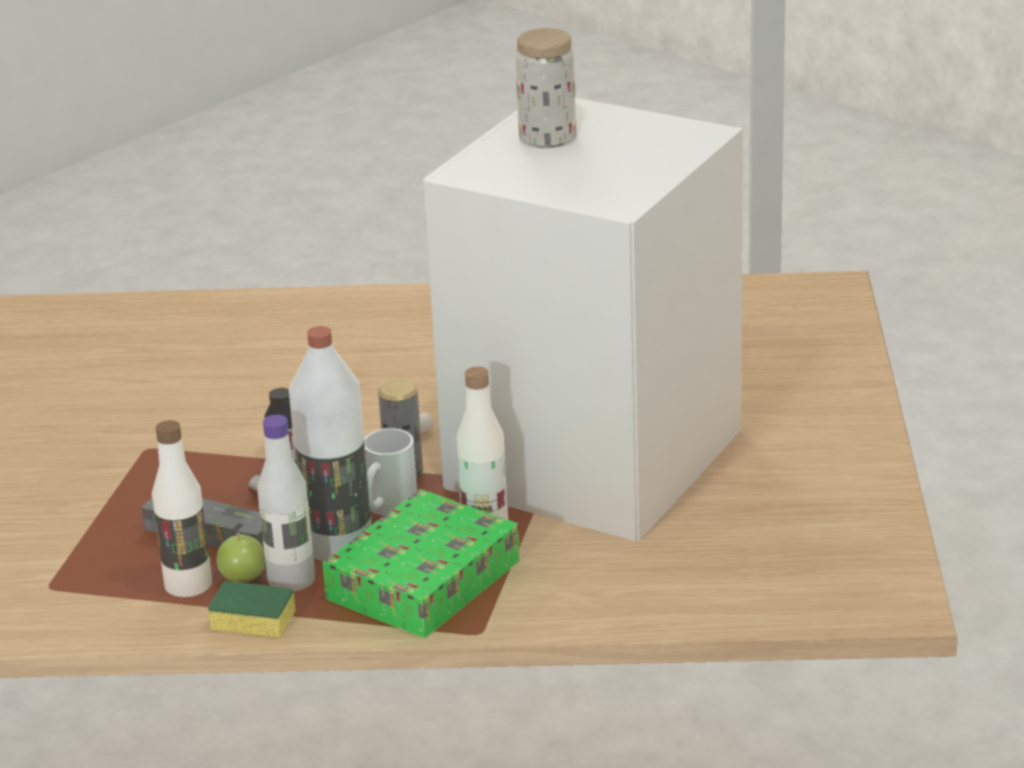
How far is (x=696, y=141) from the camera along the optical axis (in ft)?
9.95

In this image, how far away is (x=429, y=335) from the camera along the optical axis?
11.686ft

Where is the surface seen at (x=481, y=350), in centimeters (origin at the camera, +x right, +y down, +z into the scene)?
(-3.9, -4.3, 304.2)

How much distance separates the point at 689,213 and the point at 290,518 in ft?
2.05

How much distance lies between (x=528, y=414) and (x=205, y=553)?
0.45 m

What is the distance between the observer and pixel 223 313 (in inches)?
143.75

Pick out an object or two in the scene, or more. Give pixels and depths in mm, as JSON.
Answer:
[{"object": "box", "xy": [421, 562], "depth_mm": 2932}, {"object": "bottle", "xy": [330, 445], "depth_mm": 2958}]

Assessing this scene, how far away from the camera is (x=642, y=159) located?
299.1 centimetres

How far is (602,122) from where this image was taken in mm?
3097

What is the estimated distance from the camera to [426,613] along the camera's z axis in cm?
287.8

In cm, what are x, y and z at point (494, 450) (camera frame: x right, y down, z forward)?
(-2.2, 8.4, 301.6)

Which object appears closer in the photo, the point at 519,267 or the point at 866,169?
the point at 519,267

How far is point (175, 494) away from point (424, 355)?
67.7cm

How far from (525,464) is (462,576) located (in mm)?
228

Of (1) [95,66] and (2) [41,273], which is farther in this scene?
(1) [95,66]

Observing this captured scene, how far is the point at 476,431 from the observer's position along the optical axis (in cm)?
300.4

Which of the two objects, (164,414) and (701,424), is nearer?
(701,424)

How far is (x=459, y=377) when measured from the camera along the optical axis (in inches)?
121.33
